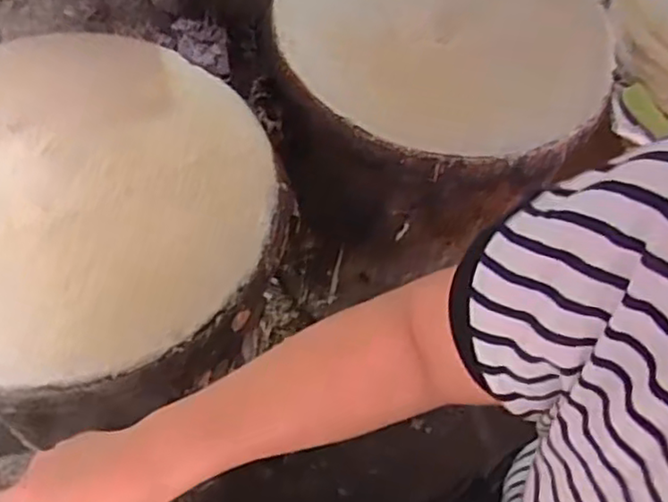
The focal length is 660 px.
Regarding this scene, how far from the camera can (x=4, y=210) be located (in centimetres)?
55.6

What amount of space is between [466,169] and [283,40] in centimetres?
23.8

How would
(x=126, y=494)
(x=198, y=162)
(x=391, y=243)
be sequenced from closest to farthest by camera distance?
1. (x=126, y=494)
2. (x=198, y=162)
3. (x=391, y=243)

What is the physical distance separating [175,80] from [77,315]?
0.841ft

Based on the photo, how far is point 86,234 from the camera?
552mm

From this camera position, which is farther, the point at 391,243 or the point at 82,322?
the point at 391,243

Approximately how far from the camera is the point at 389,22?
0.72 m

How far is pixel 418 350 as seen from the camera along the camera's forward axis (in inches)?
15.48

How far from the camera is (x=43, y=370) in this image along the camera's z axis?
502 millimetres

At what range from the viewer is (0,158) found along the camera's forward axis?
581 mm

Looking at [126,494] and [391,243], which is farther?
[391,243]

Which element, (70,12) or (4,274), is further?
(70,12)

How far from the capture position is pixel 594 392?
0.29 metres

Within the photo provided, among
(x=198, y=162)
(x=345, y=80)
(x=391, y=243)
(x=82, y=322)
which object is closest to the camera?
(x=82, y=322)

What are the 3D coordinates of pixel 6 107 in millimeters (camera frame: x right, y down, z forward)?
(-313, -136, 617)

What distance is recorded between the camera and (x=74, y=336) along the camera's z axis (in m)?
0.52

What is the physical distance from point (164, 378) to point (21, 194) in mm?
206

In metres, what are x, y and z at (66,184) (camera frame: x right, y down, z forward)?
(-0.237, -0.058, 0.572)

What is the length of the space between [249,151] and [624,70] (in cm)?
63.5

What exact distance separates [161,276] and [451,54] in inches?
15.48

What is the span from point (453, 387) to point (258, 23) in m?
1.20

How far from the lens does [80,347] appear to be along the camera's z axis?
0.51m

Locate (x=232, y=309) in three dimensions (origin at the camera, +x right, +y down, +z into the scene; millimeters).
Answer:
(-88, 50, 557)
